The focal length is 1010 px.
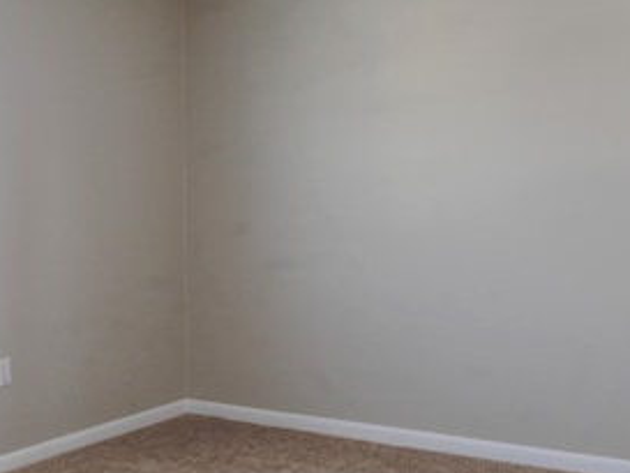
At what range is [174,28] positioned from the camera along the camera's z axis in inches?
207

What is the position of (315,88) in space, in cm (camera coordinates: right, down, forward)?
(0, -73, 494)

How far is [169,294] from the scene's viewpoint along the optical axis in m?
5.33

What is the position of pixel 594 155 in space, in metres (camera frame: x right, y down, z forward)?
(1.16, -0.34, 4.19)

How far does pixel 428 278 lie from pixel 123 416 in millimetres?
1659

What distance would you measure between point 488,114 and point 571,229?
2.04 feet

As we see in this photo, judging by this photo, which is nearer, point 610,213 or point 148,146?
point 610,213

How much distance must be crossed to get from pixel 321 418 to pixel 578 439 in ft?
4.21

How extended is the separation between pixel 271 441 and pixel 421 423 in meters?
0.71

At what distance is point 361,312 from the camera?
192 inches

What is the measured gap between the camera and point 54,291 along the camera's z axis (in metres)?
4.66

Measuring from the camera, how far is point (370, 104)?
4768mm

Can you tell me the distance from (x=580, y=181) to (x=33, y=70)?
2434 mm

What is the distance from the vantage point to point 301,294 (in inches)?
199

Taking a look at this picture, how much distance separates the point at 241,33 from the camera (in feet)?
16.9

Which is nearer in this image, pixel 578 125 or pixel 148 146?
pixel 578 125

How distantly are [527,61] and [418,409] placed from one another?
1661 millimetres

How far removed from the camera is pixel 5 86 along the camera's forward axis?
437 cm

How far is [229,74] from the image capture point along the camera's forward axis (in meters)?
5.20

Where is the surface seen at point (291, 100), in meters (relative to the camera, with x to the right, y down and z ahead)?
(-0.11, -0.68, 5.01)
